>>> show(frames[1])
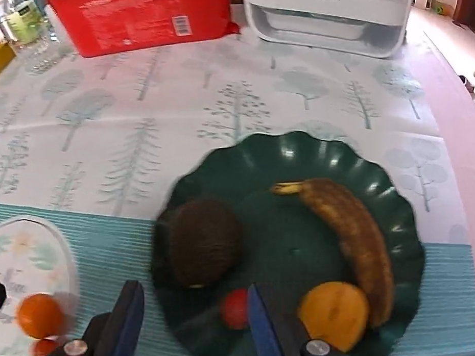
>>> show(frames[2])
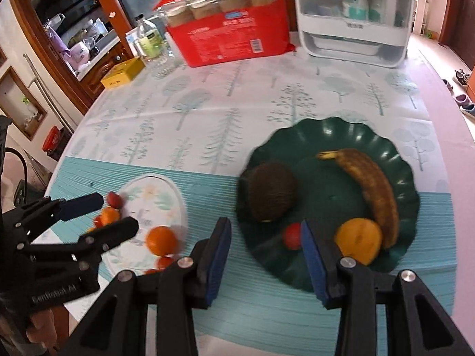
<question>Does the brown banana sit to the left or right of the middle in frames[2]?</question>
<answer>right</answer>
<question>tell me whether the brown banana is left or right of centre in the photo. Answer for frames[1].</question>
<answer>right</answer>
